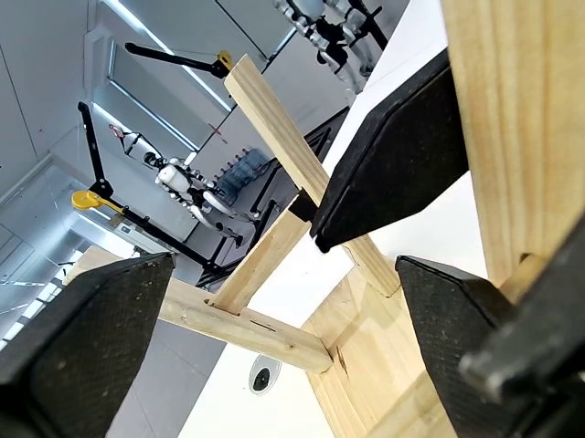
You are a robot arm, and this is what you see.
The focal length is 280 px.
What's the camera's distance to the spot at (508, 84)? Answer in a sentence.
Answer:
The spot at (508, 84) sits about 56 mm away.
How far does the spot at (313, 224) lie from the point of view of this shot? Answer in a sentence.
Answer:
It's 87 mm away.
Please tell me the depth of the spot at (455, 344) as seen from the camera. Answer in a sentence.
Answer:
It's 66 mm away.
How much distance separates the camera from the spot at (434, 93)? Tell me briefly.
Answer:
Approximately 65 mm.
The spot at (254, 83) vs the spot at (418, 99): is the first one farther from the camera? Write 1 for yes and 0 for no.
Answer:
1
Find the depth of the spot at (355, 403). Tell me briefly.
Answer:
Depth: 217 mm.
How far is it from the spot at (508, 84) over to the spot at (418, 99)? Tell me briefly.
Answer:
Approximately 17 mm.
